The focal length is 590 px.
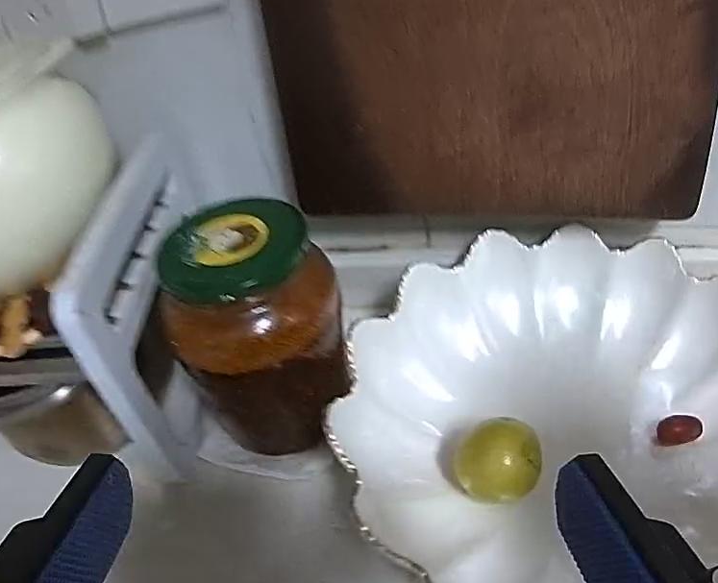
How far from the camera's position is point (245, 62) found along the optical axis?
13.90 inches

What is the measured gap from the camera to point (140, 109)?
383 mm

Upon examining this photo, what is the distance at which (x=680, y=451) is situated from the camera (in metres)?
0.314

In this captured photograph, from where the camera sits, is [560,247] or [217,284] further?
[560,247]

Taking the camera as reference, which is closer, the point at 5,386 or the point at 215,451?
the point at 5,386

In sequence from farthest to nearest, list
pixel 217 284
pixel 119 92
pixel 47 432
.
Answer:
1. pixel 119 92
2. pixel 47 432
3. pixel 217 284

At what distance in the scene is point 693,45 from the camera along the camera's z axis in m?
0.274

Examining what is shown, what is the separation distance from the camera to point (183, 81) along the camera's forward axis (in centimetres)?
36.5

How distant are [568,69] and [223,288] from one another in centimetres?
22.1

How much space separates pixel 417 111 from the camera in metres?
0.333

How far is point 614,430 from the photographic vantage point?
339 mm

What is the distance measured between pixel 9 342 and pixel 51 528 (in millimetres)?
255

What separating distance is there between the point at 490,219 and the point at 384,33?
159 millimetres

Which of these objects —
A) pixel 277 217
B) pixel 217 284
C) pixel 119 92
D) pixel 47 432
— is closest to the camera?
pixel 217 284

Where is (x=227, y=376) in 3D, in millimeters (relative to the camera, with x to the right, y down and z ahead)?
(-68, 44, 300)

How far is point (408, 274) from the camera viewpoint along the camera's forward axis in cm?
37.2

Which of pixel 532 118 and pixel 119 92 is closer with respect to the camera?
pixel 532 118

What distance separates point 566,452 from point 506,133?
194 mm

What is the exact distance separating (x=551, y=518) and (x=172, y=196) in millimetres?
311

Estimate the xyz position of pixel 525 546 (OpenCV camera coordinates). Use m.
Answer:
(0.091, 0.138, 0.290)

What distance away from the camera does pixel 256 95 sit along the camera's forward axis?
0.369m

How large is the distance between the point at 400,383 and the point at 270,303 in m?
0.104

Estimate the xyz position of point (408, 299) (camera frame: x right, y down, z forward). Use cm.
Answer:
(3.1, 0.5, 37.0)
